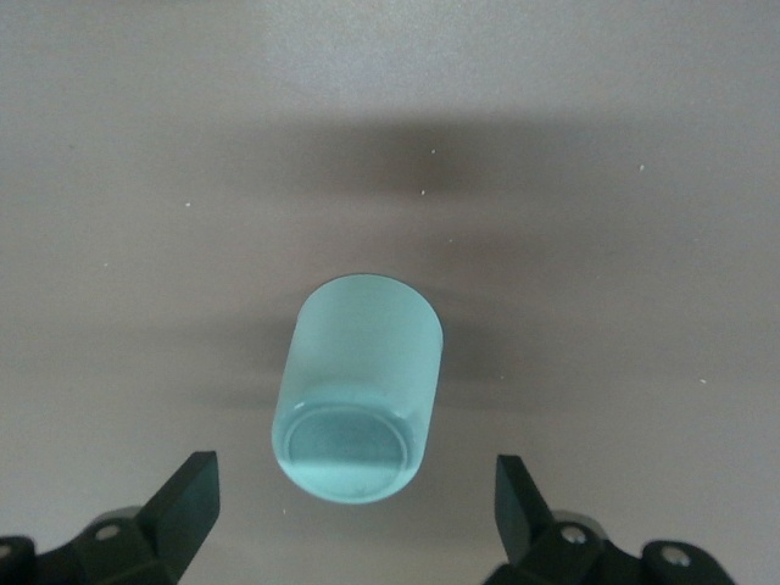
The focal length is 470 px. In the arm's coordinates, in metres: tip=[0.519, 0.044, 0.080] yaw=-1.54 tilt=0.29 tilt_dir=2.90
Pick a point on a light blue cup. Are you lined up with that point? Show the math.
Light blue cup: at (361, 371)
Spot straight below the gripper: (363, 455)
Offset right in the picture ≈ -0.002 m
Offset up in the picture ≈ 0.026 m
Picture right, in the arm's axes = (cos(yaw), sin(yaw)) = (cos(-1.54), sin(-1.54)) = (0.031, -1.000)
Picture up, in the arm's axes = (-sin(yaw), cos(yaw)) = (1.000, 0.031)
Move = offset right · picture right + offset up · picture up = -0.002 · (0.031, -1.000) + 0.026 · (1.000, 0.031) = (0.026, 0.003) m
Goal = tip + move = (0.519, 0.044) + (0.026, 0.003) = (0.545, 0.047) m
Length of the move = √(0.026² + 0.003²) = 0.026 m
Lined up (within 0.02 m)? 0.026 ≥ 0.02, so no
